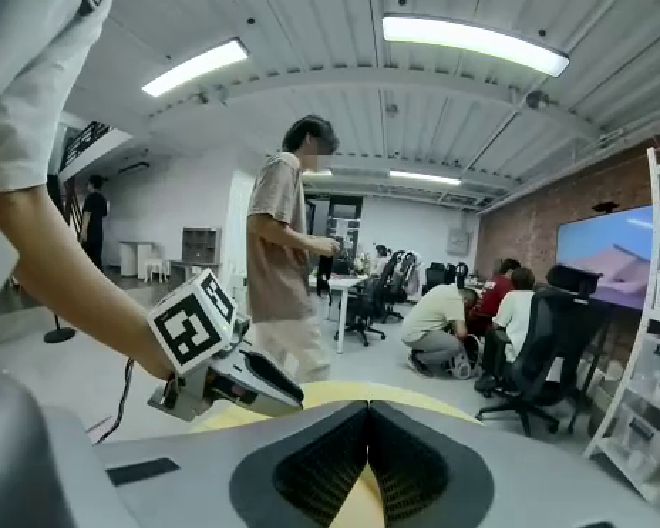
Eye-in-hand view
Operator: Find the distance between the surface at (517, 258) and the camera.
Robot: approx. 275.8 cm
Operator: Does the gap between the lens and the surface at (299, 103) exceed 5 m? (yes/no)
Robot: no
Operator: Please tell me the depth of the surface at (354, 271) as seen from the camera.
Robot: approx. 351.0 cm
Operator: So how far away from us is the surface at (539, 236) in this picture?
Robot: approx. 222.3 cm
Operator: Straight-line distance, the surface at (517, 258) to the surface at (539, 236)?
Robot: approx. 62.7 cm
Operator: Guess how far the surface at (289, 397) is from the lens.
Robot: approx. 22.6 cm
